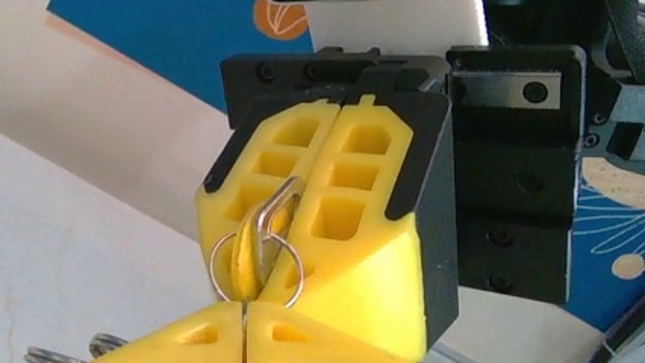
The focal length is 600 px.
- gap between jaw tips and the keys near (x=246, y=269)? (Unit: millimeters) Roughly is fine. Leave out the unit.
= 22
